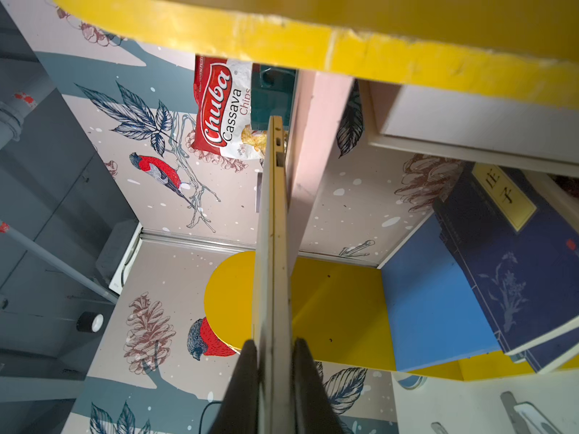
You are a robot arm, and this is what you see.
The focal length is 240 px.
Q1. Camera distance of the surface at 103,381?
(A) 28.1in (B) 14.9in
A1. (A)

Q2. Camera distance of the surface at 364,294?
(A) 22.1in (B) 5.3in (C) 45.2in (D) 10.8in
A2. (A)

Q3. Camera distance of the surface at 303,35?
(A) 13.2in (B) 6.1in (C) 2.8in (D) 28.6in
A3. (C)

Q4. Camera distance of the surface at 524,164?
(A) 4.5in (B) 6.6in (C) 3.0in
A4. (B)

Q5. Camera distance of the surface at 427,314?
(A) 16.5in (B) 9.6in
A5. (A)

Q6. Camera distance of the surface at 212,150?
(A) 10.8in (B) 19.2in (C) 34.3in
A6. (B)

